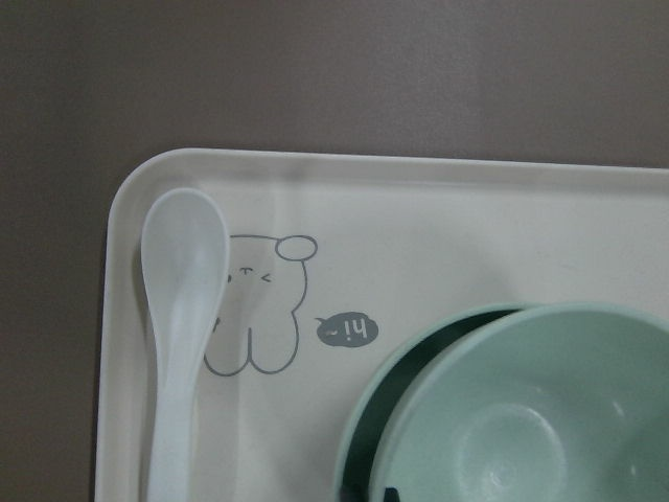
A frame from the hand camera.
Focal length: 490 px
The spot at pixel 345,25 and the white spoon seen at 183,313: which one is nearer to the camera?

white spoon seen at 183,313

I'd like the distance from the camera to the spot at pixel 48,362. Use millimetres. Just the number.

206

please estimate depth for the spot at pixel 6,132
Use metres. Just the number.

0.214

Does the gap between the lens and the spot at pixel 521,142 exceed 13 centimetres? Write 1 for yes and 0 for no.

1

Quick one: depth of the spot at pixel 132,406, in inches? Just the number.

8.1

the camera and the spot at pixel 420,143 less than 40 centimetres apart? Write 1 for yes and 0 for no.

1

